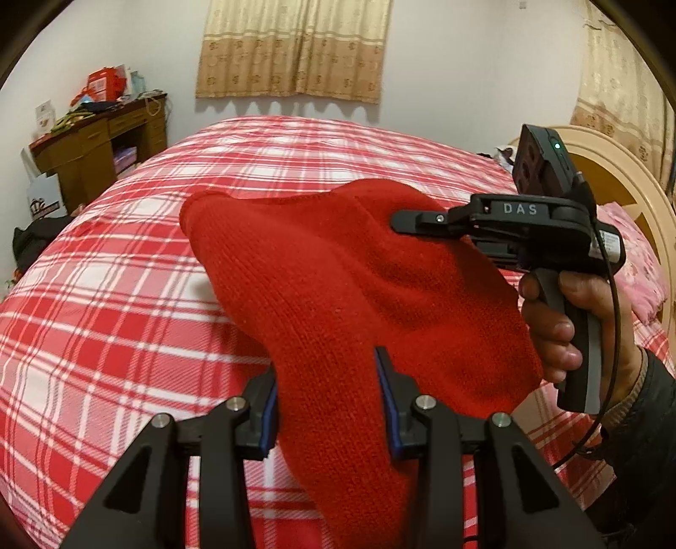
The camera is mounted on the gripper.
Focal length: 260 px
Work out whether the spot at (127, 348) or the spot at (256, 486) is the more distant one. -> spot at (127, 348)
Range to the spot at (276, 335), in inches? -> 4.2
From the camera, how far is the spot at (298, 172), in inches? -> 19.9
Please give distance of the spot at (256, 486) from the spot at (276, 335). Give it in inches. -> 4.9
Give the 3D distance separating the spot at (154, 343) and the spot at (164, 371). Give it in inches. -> 1.2
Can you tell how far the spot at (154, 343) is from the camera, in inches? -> 7.4
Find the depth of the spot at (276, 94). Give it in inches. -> 62.8
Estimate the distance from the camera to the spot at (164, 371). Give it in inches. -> 6.9
